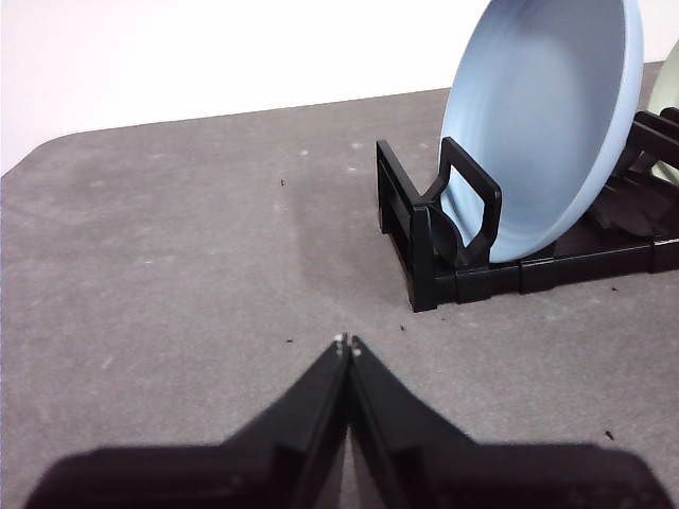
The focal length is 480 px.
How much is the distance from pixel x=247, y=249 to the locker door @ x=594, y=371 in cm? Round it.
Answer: Not in view.
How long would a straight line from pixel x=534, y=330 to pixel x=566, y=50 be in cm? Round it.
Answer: About 18cm.
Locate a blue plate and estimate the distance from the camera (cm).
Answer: x=546, y=116, 32cm
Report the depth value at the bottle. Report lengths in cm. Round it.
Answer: Can't see any bottle.
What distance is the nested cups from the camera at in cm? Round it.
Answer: Can't see any nested cups.
